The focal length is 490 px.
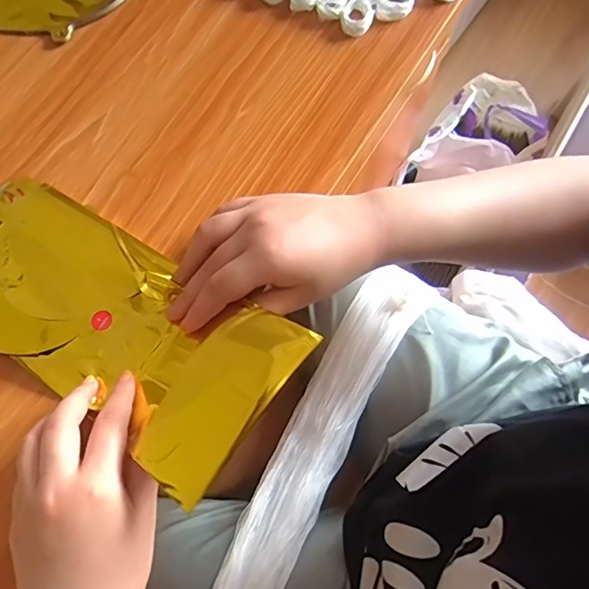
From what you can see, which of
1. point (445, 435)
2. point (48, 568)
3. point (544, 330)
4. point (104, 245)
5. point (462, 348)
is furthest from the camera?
point (544, 330)

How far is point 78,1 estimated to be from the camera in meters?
0.446

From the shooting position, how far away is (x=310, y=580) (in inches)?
18.79

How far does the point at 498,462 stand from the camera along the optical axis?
13.96 inches

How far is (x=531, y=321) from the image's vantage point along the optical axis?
647mm

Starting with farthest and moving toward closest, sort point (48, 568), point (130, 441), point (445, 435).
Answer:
1. point (445, 435)
2. point (130, 441)
3. point (48, 568)

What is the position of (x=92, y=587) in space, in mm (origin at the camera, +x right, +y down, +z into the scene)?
(-112, 162, 263)

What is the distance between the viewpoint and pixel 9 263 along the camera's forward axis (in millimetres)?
358

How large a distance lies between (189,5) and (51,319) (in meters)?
0.306

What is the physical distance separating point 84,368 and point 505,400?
1.319 feet

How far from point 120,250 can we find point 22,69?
208mm

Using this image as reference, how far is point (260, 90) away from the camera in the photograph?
41.7cm

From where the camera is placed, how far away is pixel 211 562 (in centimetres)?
51.6

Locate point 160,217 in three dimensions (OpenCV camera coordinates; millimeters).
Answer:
(-104, -60, 379)

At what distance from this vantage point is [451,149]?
95.6cm

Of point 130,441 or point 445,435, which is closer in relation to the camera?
point 130,441

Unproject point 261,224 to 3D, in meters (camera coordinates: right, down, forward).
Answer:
(-0.022, -0.044, 0.318)

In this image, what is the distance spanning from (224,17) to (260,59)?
0.057 metres

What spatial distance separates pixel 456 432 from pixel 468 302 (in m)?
0.256

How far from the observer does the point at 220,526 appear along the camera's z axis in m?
0.529

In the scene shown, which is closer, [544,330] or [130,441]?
[130,441]

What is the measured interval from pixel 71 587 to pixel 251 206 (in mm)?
250

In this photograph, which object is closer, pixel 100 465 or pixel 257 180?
pixel 100 465
